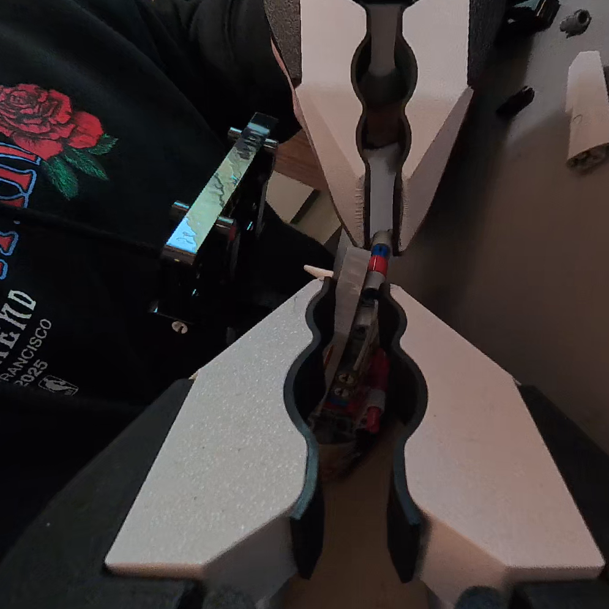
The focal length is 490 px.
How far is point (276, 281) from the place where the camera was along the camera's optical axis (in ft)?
1.060

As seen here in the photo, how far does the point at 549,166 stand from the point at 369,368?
0.088 metres

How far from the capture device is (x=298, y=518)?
0.069 meters

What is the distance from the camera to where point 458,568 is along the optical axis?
6.4 centimetres

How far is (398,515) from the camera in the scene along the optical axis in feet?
0.233

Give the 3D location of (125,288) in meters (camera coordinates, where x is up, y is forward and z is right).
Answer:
(0.007, 0.275, -0.093)

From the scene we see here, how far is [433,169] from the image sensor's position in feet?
0.564

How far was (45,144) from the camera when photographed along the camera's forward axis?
280mm

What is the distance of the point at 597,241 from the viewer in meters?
0.124

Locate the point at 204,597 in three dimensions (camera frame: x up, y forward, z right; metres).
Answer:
(-0.037, 0.061, -0.012)

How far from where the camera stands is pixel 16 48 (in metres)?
0.302

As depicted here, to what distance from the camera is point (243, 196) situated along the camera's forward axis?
0.515 feet

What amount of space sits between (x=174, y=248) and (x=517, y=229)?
0.358 feet

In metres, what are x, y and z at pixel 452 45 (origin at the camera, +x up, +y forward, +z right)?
(0.093, 0.179, 0.055)
